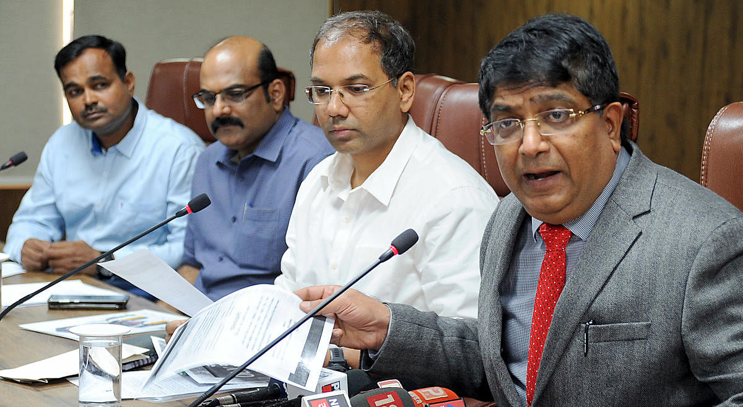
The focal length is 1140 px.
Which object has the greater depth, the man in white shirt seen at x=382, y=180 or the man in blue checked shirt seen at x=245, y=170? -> the man in blue checked shirt
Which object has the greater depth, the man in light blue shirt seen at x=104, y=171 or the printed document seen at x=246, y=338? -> the man in light blue shirt
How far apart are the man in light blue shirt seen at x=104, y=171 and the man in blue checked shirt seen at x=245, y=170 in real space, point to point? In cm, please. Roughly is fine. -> 40 cm
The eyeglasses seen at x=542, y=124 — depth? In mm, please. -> 1386 mm
